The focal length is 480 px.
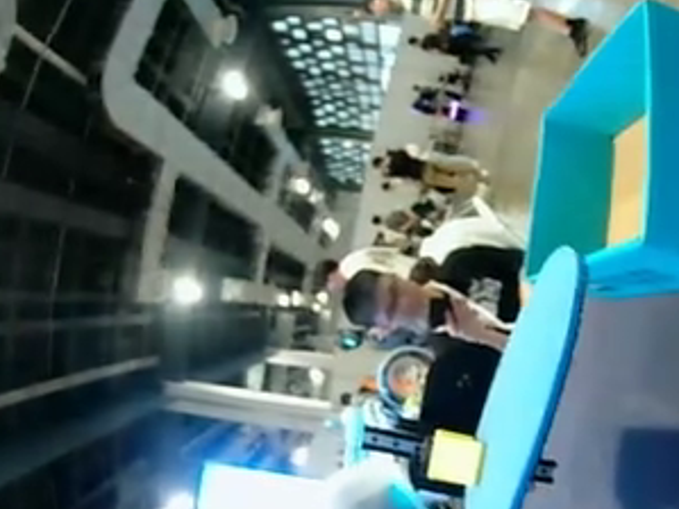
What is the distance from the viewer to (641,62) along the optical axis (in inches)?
19.60

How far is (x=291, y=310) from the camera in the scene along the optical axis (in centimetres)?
792.1

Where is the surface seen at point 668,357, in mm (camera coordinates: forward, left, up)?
(464, -391, -109)

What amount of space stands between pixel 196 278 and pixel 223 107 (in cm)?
276.8

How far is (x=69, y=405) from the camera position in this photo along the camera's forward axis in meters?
5.246

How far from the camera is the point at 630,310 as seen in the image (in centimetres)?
58.6

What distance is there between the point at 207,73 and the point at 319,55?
192.1 cm

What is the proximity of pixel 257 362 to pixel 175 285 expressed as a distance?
1847 mm

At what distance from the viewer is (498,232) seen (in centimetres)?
197.6

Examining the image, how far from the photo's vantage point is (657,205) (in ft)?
1.142

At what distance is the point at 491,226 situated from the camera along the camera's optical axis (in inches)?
80.95

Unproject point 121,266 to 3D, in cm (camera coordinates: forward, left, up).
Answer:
(613.1, 301.2, -0.3)

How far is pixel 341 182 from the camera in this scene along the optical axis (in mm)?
8274

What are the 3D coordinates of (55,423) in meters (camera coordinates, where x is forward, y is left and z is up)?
(4.990, 3.689, -1.753)

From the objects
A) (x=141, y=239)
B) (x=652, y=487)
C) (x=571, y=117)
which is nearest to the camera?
(x=652, y=487)

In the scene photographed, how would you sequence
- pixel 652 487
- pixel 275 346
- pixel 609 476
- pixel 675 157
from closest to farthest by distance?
pixel 675 157
pixel 652 487
pixel 609 476
pixel 275 346

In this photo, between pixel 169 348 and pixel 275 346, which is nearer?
pixel 169 348

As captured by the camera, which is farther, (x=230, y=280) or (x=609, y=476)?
(x=230, y=280)

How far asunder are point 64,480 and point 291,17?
7.521 meters

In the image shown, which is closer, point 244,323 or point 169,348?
point 169,348

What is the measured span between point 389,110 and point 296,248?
2743mm

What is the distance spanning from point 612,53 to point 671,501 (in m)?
0.557

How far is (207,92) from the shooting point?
23.484ft
